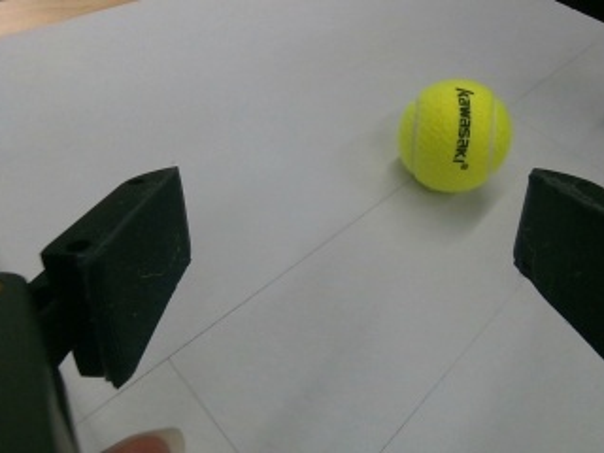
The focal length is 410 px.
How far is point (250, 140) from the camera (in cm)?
27.2
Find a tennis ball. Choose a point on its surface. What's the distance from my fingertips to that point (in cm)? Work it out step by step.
Where the fingertips would meet: pixel (344, 209), depth ≈ 10.8 cm
Tennis ball: pixel (453, 134), depth ≈ 22.0 cm
Forward = object depth - fingertip depth = 22.0 - 10.8 = 11.2 cm
Right of the fingertips ≈ 6.4 cm
Down from the fingertips ≈ -4.5 cm
Straight-line distance = √(forward² + right² + down²) = √(11.2² + 6.4² + (-4.5)²) = 13.7 cm
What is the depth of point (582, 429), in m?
0.186
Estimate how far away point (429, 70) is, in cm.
35.5
